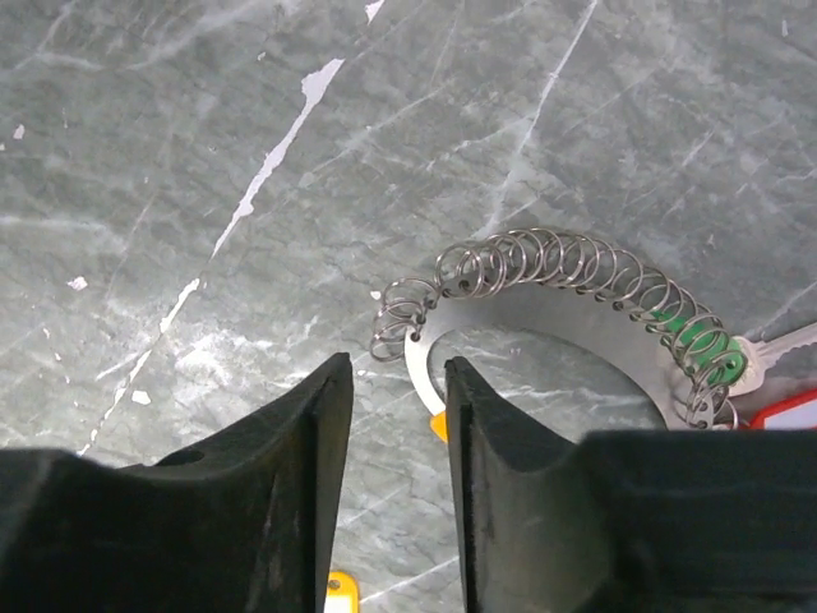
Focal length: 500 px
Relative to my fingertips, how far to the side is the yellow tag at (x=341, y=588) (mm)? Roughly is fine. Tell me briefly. Around 33 millimetres to the left.
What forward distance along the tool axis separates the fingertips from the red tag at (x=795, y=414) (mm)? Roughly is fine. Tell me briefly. Something like 15 millimetres.
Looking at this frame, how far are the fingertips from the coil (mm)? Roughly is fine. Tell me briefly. I estimate 94 millimetres.
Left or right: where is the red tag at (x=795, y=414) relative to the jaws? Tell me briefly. Right, judging by the image.
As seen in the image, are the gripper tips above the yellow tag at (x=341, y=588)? Yes.
